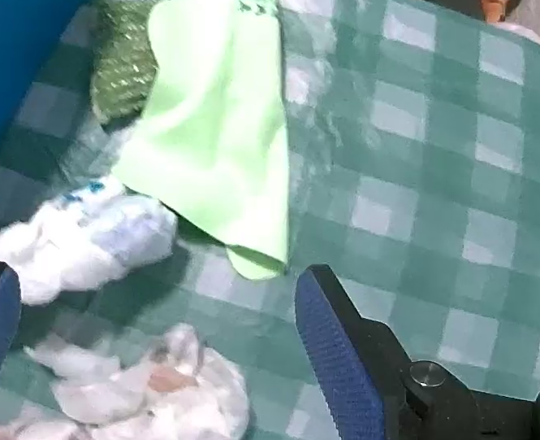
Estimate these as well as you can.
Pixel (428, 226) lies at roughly 0.277 m from the camera.
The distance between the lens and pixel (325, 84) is 0.286 m.
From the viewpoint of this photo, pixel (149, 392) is 0.221 m away.
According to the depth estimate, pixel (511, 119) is 0.293 m from the camera.
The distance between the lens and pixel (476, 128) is 0.290 m.
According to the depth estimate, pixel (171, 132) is 0.264 m from the camera.
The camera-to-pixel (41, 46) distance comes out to 0.262 m.
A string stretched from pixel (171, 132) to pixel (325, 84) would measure 0.094 m.
